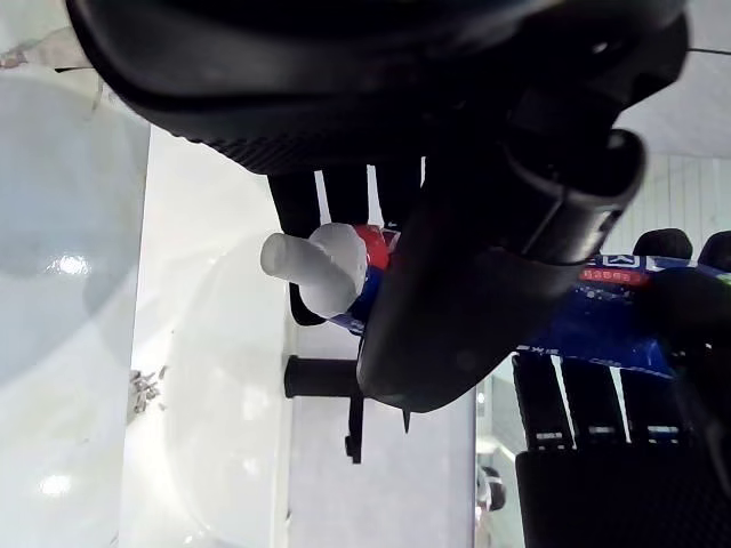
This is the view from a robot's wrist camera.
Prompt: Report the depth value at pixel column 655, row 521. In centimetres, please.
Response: About 11.9cm

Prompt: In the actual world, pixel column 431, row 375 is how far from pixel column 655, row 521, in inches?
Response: About 4.7in

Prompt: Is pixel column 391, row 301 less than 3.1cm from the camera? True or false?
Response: False

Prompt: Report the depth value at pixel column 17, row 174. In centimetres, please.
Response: About 11.7cm

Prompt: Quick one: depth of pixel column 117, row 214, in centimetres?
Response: About 16.2cm

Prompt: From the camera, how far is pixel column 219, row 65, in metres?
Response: About 0.045m

